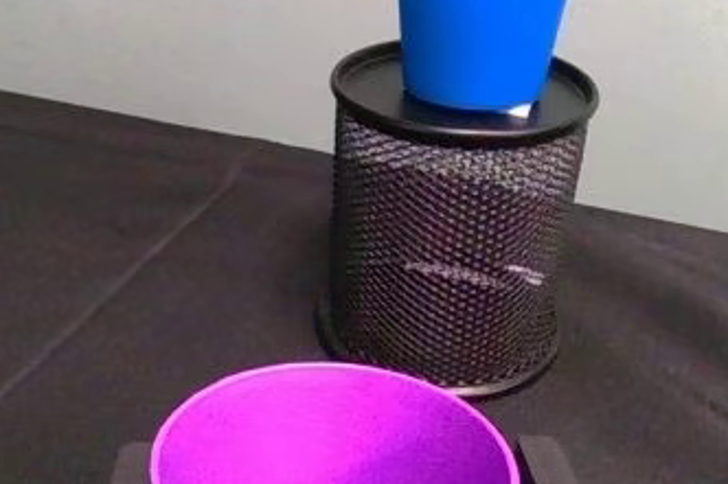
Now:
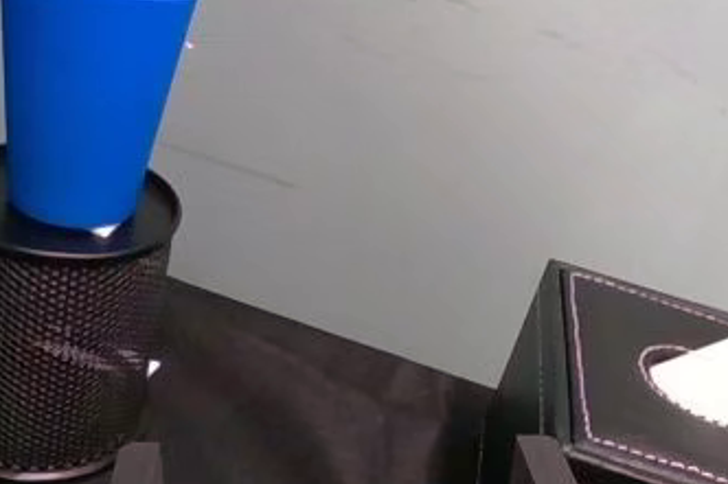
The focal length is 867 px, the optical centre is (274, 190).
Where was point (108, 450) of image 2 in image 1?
[532, 360]
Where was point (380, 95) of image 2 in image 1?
out of view
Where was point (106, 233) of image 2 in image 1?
[521, 112]
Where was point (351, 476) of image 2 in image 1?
out of view
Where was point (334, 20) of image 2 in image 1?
out of view
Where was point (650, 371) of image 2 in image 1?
out of view
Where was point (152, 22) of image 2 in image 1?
out of view
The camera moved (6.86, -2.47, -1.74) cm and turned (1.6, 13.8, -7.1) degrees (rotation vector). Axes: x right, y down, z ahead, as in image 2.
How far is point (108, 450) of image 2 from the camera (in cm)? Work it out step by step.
Same point in image 1: (532, 360)
Lens distortion: small
Corrected for the turn = (532, 360) rotated by (-1.6, -13.8, 7.1) degrees = (294, 395)
Disparity in x = 294 − 108 = 186 px
Pixels from centre = 294 − 274 = 20 px
Depth = (focal length × move right − pixels from centre × move ahead) / disparity = (867 × 6.86 − 20 × (-1.74)) / 186 = (5947.62 − (-34.8)) / 186 = 5982.42 / 186 = 32.2 cm
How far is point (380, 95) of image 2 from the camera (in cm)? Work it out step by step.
Same point in image 1: out of view, so can't triangulate
Depth ≈ 66.8 cm
